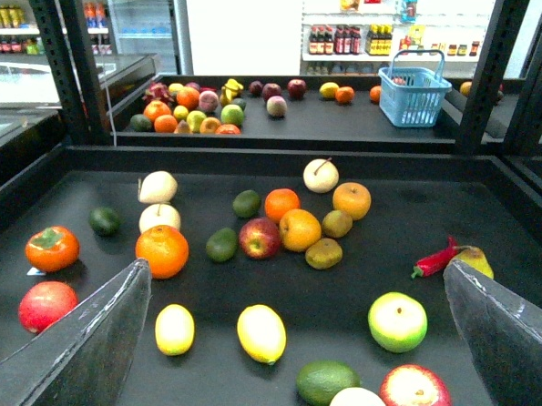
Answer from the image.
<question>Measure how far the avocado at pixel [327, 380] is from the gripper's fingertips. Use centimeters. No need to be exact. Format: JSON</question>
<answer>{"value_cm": 43}</answer>
